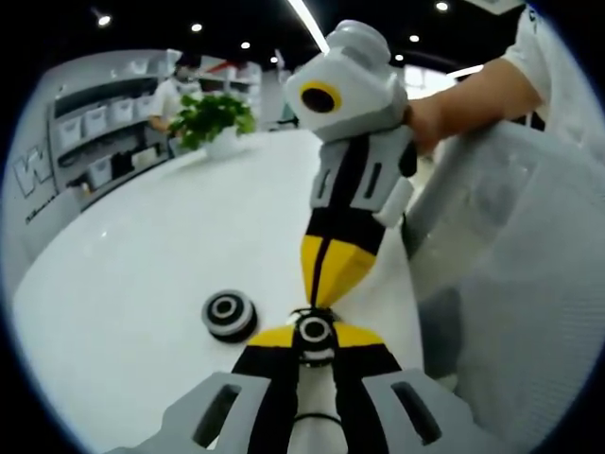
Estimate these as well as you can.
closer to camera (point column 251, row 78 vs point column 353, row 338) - Point column 353, row 338
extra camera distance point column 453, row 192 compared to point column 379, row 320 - 1.8 in
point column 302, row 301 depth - 6.5 in
